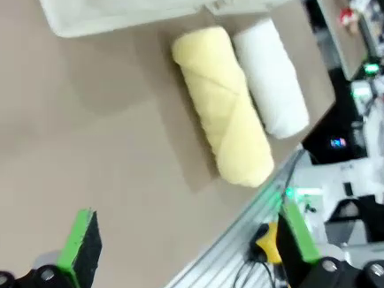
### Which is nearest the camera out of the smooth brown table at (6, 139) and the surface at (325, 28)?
The smooth brown table at (6, 139)

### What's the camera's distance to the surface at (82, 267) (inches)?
~4.2 inches

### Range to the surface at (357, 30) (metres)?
~2.209 metres

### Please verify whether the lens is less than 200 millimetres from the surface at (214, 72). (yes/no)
No

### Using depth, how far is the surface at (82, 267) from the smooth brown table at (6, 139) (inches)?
~8.0 inches

